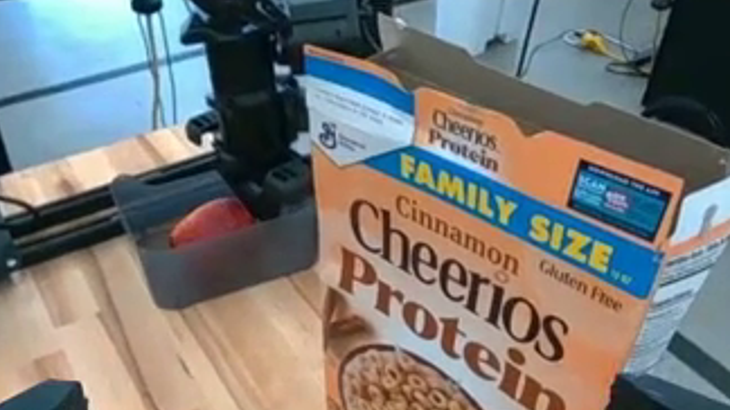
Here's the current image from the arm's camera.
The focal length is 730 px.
[request] Please identify which of pixel x=244, y=339 and pixel x=584, y=188 is nearest the camera.
[reply] Pixel x=584, y=188
[request] I'd like the distance from the camera to pixel x=388, y=93. [millimeters]
[reply] 378 millimeters
[request] Find the real distance, not the image one, between pixel x=393, y=190 and pixel x=244, y=339. [millimeters]
[reply] 321 millimeters
[request] So how far away from us is pixel x=109, y=287 in this picture (millimeters)?
[reply] 720 millimeters
[request] More than 1800 millimeters between the camera and pixel x=641, y=86? (Y/N)
[reply] Y
[request] Distance from camera to pixel x=393, y=190: does it exceed 300 millimeters? (Y/N)
[reply] Y
[request] Given 6200 millimeters, is pixel x=544, y=43 nearer the camera than that? (Y/N)
[reply] Y
